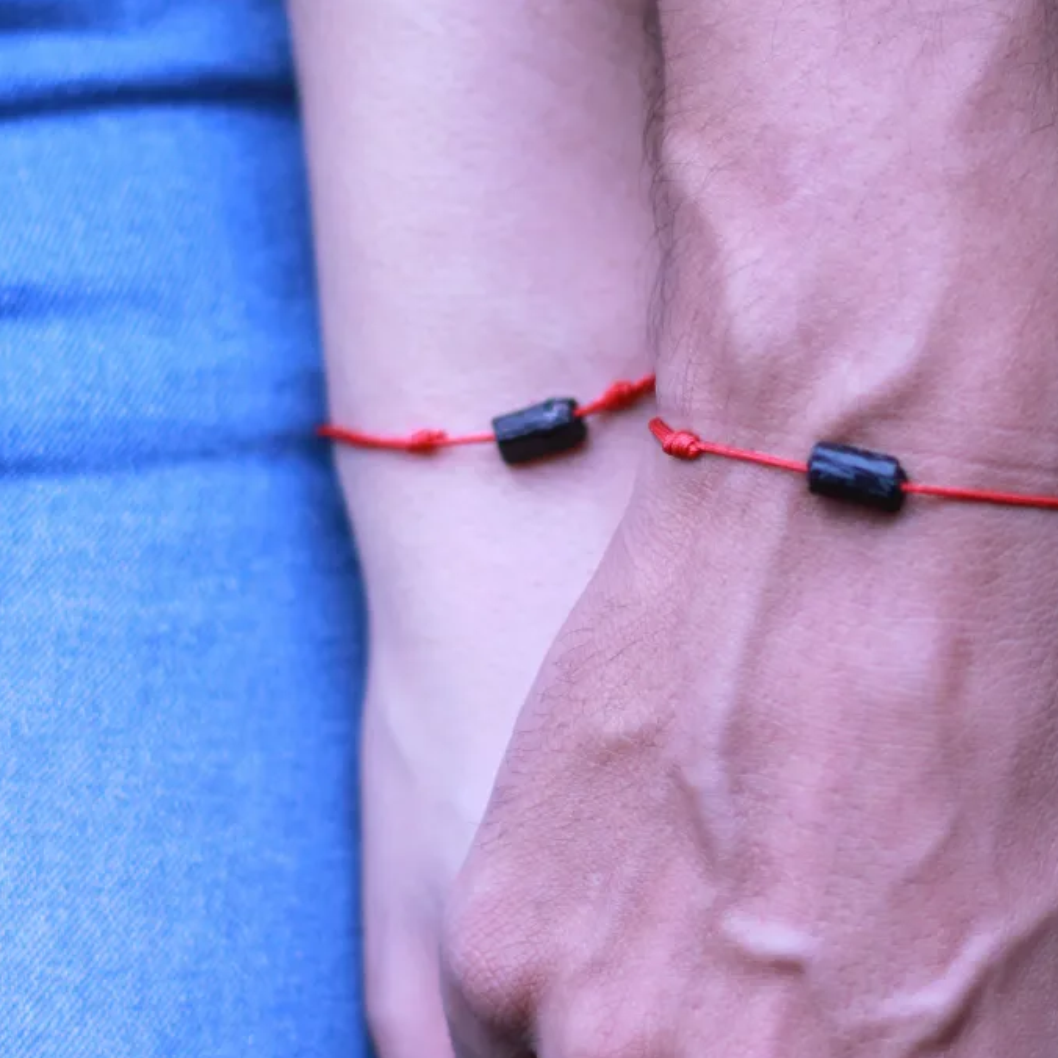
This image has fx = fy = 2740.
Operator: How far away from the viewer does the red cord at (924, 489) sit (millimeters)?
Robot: I'd say 355 millimetres.
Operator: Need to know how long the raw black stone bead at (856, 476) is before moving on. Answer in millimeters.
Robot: 13 millimetres.
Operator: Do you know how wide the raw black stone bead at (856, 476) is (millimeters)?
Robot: Close to 7 millimetres.
